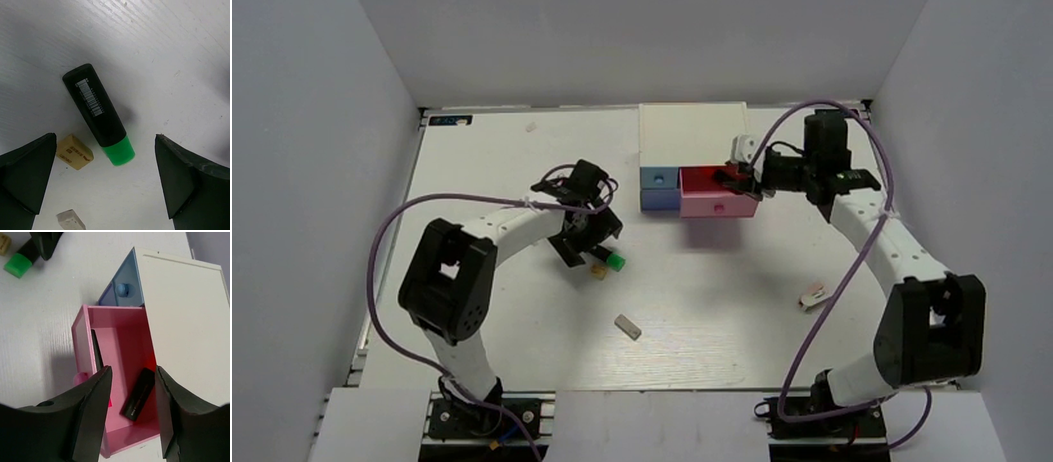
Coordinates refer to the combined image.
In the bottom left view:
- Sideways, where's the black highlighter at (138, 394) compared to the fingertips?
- Right by 3 mm
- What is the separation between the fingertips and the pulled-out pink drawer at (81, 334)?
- 94 mm
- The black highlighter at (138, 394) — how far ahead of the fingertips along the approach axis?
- 35 mm
